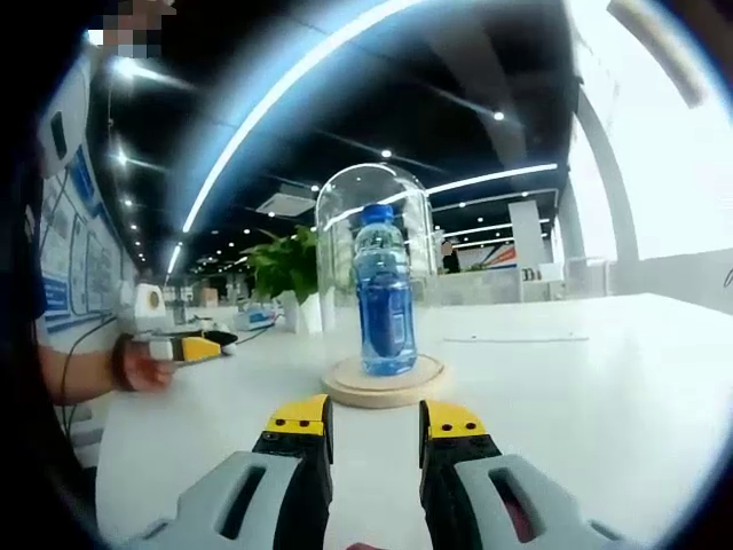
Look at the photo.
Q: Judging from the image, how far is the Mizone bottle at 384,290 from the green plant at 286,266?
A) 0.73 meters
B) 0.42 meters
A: B)
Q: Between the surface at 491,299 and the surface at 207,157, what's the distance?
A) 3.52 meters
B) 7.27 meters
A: A)
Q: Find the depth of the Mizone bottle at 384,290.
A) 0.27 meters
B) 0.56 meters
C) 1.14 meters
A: A)
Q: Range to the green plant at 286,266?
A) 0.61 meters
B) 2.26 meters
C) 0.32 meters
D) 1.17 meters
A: A)
